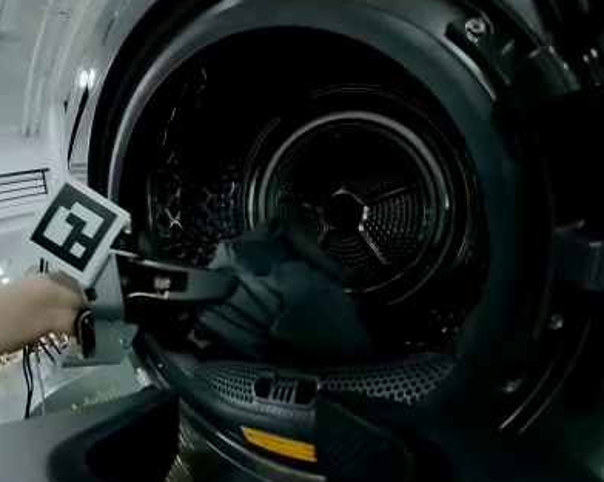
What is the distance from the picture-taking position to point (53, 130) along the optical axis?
2.596 metres

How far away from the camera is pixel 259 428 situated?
19.2cm

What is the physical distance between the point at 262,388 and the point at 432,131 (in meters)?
0.554

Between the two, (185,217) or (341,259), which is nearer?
(185,217)

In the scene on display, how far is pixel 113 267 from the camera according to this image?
5.37 inches

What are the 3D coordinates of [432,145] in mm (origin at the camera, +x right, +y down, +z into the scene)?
(277, -201, 474)

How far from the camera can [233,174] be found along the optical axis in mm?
613

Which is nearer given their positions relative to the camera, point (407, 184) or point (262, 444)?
point (262, 444)

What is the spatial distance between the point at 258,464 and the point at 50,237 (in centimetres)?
30.5

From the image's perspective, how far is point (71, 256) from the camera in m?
0.114

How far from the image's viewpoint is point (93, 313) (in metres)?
0.128

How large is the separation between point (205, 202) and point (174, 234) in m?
0.136

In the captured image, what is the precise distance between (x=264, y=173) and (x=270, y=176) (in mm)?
19

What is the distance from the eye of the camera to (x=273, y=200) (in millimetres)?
672

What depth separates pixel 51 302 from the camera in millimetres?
121

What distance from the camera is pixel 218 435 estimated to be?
0.702 feet

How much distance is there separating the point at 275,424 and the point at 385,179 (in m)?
0.535

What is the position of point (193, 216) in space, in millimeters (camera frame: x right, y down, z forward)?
(-252, -64, 508)

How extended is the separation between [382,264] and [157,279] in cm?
52.3

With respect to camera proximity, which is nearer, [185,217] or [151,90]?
[151,90]

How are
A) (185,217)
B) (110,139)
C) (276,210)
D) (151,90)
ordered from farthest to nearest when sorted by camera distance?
1. (276,210)
2. (185,217)
3. (110,139)
4. (151,90)

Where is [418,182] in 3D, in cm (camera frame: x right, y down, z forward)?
(26.5, -13.4, 52.6)

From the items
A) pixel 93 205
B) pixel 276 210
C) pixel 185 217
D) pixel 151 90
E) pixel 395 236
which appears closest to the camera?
pixel 93 205
